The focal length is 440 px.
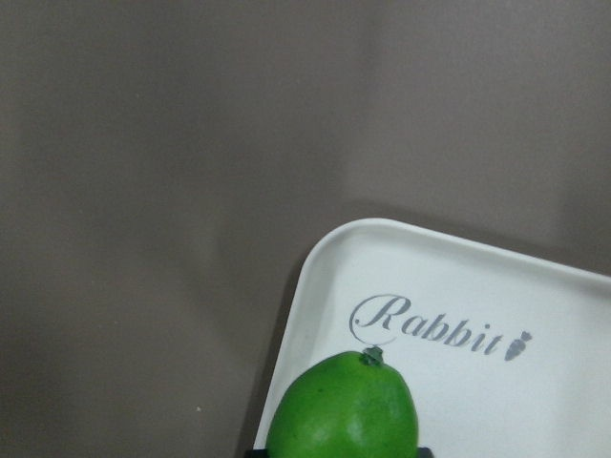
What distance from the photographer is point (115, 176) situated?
214mm

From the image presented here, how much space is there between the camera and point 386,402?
5.50 inches

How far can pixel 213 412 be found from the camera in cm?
22.7

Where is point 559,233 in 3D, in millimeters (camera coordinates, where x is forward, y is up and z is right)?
(217, -1, 124)

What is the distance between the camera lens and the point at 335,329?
220 millimetres

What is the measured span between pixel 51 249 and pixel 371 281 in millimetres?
158

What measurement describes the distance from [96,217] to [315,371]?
0.135 metres

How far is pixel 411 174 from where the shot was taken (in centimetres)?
21.4

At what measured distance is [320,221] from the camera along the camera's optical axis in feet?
0.710

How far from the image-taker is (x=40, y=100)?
21.0 cm

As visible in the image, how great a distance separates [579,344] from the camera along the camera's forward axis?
22.0 centimetres

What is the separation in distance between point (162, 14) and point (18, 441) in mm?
227

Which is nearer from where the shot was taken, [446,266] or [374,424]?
[374,424]

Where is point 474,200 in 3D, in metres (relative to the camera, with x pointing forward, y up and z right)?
(0.215, 0.015, 0.082)

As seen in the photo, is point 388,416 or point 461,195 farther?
point 461,195

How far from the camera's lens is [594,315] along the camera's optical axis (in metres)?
0.219

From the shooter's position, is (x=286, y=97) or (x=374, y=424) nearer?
(x=374, y=424)

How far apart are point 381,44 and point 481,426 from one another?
0.640 feet

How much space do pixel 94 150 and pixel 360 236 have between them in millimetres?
134

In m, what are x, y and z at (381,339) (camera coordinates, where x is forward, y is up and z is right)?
(0.220, -0.053, 0.037)

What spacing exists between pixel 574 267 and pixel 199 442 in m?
0.208
